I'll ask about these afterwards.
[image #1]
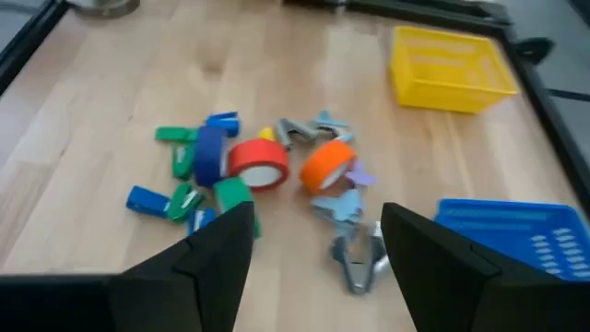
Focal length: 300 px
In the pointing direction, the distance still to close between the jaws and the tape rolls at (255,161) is 16.2 centimeters.
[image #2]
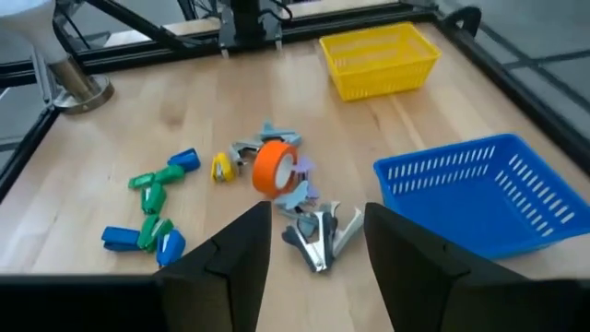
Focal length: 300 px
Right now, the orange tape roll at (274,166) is 20.8 centimeters from the gripper tips.
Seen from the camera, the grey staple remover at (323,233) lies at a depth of 28.6 centimeters.
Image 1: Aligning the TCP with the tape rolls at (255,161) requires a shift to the left.
